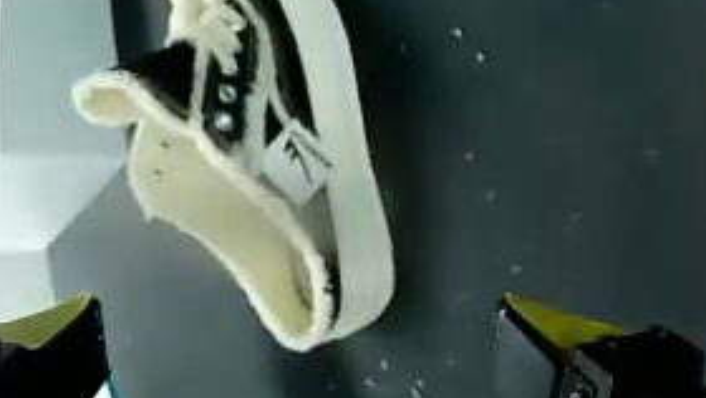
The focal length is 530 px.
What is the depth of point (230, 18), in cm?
30.0
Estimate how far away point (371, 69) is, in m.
0.303
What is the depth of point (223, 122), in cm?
25.7
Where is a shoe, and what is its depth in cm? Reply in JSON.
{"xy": [253, 132], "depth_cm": 26.5}
